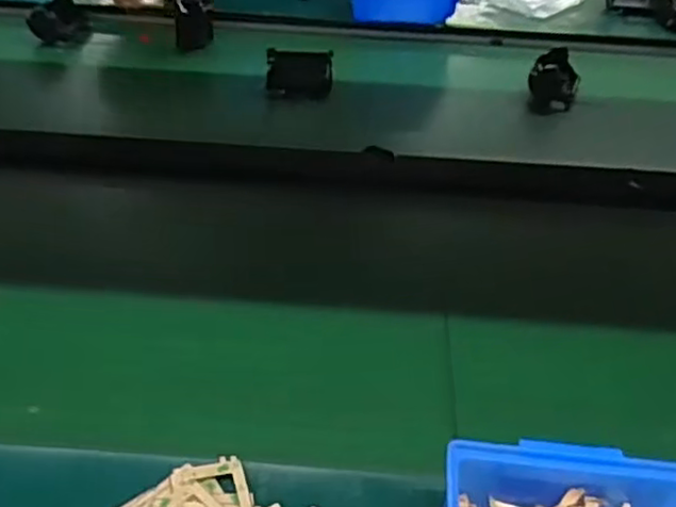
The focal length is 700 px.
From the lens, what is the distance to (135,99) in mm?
835

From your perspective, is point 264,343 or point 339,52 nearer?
point 264,343

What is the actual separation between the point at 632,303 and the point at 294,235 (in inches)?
15.59

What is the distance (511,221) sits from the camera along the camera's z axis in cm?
82.4

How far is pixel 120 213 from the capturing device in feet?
2.60

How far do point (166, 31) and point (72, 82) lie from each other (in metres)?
0.13

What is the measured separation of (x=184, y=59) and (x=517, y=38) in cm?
42.3

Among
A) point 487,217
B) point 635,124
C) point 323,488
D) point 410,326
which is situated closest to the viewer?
point 323,488

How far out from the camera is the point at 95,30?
2.726 feet

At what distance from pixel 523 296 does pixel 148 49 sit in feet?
1.75

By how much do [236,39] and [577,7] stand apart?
0.48 m

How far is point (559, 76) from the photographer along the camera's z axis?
74.1cm

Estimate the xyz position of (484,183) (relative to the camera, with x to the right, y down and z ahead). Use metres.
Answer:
(0.174, -0.082, 0.827)

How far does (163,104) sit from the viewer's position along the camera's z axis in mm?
840

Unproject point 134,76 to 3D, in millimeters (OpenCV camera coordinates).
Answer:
(-242, -211, 824)

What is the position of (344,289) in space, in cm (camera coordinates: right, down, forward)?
(0.8, 4.5, 87.6)

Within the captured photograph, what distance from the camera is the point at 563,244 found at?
80.1 centimetres

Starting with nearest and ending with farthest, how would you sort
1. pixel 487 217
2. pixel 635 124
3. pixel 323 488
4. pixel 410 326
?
pixel 323 488 → pixel 410 326 → pixel 635 124 → pixel 487 217

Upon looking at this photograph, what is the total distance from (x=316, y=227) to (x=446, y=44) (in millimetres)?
295

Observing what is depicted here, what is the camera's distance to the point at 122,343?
19.26 inches

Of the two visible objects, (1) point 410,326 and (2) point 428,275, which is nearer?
(1) point 410,326

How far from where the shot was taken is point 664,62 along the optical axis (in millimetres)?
923
